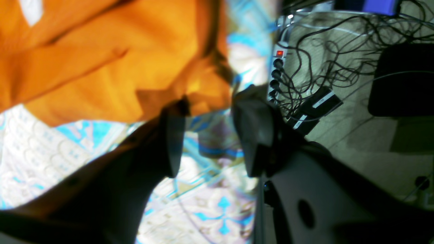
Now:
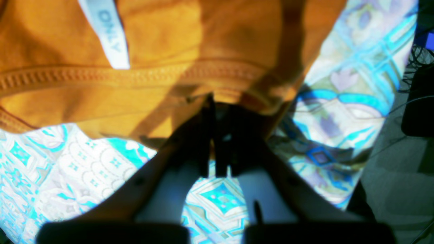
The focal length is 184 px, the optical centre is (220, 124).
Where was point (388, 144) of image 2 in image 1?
[357, 125]
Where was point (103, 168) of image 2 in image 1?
[39, 143]
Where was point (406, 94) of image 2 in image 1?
[371, 76]
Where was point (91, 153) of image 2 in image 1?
[25, 128]
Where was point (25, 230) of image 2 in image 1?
out of view
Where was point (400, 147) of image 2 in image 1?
[370, 128]
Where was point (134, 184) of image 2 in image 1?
on the gripper
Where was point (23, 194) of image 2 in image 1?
out of view
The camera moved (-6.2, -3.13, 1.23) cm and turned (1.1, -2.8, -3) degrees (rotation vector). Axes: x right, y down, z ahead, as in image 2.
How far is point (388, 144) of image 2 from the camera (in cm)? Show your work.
Same point in image 1: (357, 125)
Lens distortion: small
With the camera's turn undone = (357, 125) rotated by (-1.1, 2.8, 3) degrees = (371, 136)
Disparity in x = 371 - 388 = -17 px
Pixels from centre = 371 - 220 = 151 px
Depth = (focal length * move right - pixels from centre * move ahead) / disparity = (184 * (-6.2) - 151 * 1.23) / (-17) = (-1140.8 - 185.73) / (-17) = -1326.53 / (-17) = 78.0 cm
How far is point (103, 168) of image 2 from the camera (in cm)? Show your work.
Same point in image 1: (39, 143)
Lens distortion: small
With the camera's turn undone = (39, 143) rotated by (-1.1, 2.8, 3) degrees = (55, 137)
Disparity in x = 55 - 103 = -48 px
Pixels from centre = 55 - 220 = -165 px
Depth = (focal length * move right - pixels from centre * move ahead) / disparity = (184 * (-6.2) - (-165) * 1.23) / (-48) = (-1140.8 - (-202.95)) / (-48) = -937.85 / (-48) = 19.5 cm
